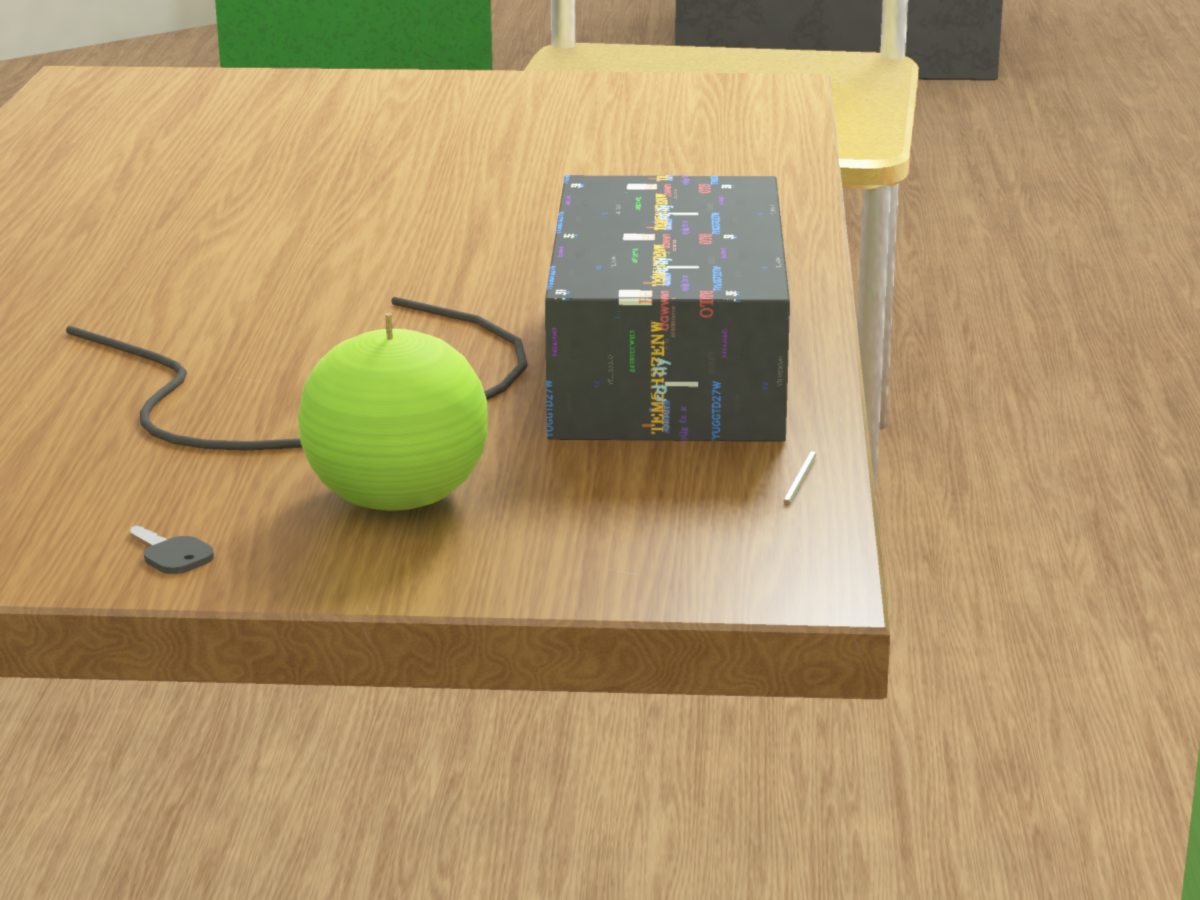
<question>Could you estimate how far the key at (173, 551) is from the camera?</question>
<answer>It's 88.4 cm away.</answer>
<question>Could you estimate how far the box at (667, 310) is from the camera?</question>
<answer>It's 95.5 cm away.</answer>
<question>Could you estimate how far the surface at (223, 270) is from the camera?</question>
<answer>It's 117.2 cm away.</answer>
<question>Could you estimate how far the surface at (175, 6) is from the camera?</question>
<answer>It's 459.2 cm away.</answer>
<question>Could you estimate how far the surface at (207, 544) is from the camera?</question>
<answer>It's 88.9 cm away.</answer>
<question>Could you estimate how far the surface at (316, 352) is from the camera?</question>
<answer>It's 107.2 cm away.</answer>
